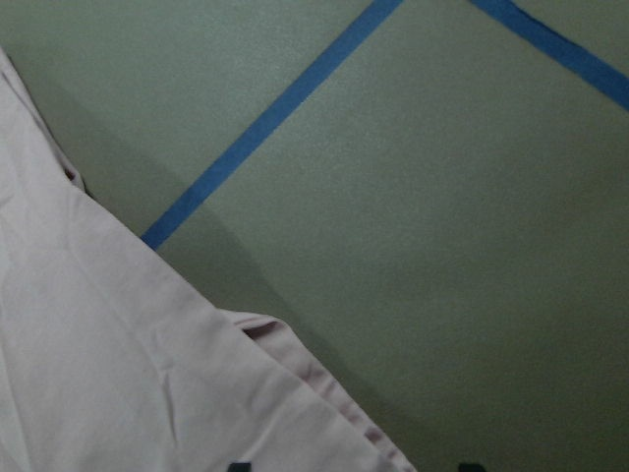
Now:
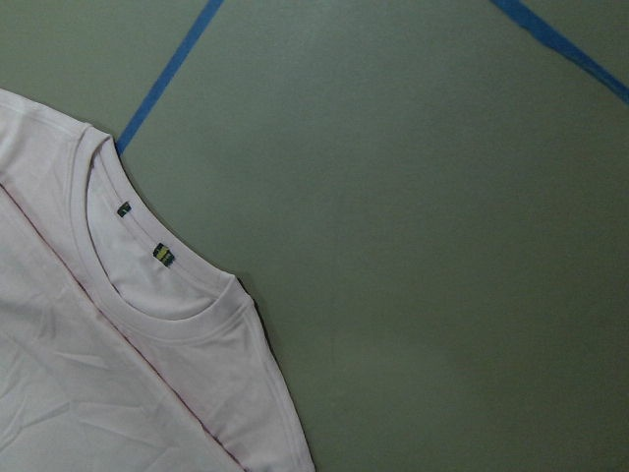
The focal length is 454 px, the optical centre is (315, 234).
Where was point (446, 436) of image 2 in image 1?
out of view
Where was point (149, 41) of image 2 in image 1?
[119, 195]
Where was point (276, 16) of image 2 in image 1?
[344, 181]
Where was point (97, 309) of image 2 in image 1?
out of view
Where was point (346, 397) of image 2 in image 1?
out of view
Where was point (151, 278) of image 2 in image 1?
out of view
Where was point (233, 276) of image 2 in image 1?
out of view
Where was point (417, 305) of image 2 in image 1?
out of view
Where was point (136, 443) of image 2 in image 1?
out of view
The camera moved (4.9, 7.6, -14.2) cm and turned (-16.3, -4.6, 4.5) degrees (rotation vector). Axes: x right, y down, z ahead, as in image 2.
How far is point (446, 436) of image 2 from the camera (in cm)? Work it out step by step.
Match in image 1: out of view, so can't triangulate
Estimated depth ≈ 29.8 cm
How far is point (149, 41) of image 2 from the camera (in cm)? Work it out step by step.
Match in image 1: (119, 195)
Lens distortion: small
Corrected for the turn = (119, 195) rotated by (16.3, 4.6, -4.5) degrees = (143, 77)
Disparity in y = 77 - 41 = 36 px
Pixels from centre = 77 - 234 = -157 px
Depth = (focal length · move down - pixels from centre · move ahead) / disparity = (454 · 7.6 - (-157) · (-14.2)) / 36 = (3450.4 - 2229.4) / 36 = 1221 / 36 = 33.9 cm
